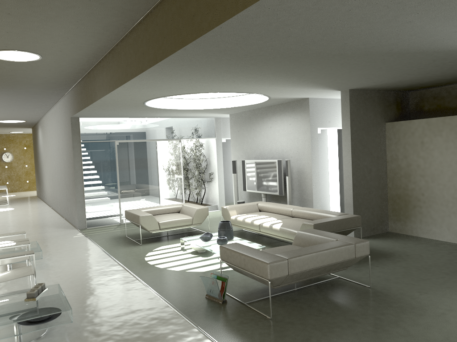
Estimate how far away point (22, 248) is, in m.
6.30
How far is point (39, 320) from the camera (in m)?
3.80
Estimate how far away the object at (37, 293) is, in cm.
412.3
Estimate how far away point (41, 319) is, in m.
3.80
